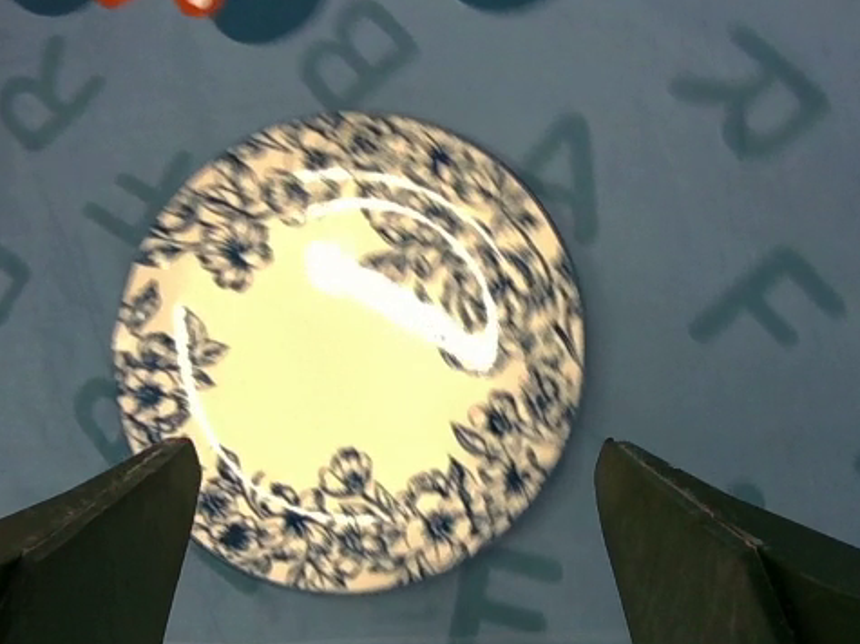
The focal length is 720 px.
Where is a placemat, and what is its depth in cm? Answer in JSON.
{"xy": [725, 194], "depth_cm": 31.0}
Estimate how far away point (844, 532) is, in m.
0.29
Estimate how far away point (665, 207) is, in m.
0.32
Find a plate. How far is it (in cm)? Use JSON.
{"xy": [348, 348], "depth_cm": 33.1}
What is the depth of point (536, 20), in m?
0.34
